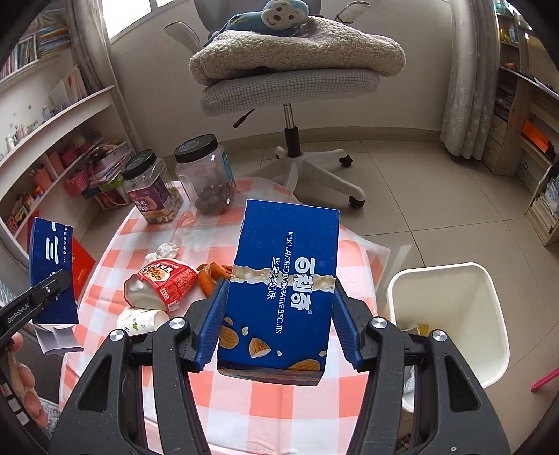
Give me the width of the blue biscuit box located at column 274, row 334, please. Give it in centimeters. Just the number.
5.1
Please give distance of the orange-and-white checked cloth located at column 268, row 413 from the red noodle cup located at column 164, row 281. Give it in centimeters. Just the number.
24.2
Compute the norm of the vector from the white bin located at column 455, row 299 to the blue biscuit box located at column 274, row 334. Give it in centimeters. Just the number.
42.9
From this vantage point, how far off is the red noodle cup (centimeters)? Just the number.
29.3
